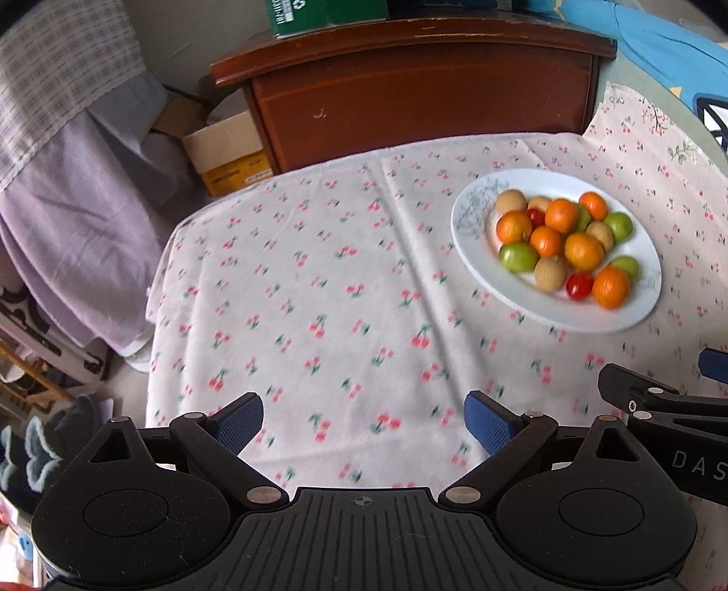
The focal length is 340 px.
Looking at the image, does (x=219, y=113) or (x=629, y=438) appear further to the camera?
(x=219, y=113)

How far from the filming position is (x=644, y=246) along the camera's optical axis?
237 mm

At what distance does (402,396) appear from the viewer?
0.708 ft

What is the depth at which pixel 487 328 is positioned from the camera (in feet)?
0.770

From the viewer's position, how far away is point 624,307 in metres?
0.210

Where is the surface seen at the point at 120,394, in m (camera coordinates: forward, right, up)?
(0.638, -0.579, -0.191)

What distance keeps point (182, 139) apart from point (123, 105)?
12.1 centimetres

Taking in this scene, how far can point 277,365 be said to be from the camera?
0.797 feet

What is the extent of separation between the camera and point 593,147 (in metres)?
0.352

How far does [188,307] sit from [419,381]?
220 mm

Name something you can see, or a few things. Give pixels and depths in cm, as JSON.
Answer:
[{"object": "cardboard box", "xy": [227, 154], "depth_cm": 45.9}]

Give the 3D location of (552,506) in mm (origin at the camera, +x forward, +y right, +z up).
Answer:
(52, 37, -38)

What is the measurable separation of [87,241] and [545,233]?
60.3 centimetres

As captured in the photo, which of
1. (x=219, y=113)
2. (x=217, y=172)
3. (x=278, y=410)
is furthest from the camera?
(x=219, y=113)

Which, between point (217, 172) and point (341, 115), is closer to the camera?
point (341, 115)

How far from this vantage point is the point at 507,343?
0.741 ft

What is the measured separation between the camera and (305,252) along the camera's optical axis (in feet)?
1.009

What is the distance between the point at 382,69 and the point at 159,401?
38.7cm
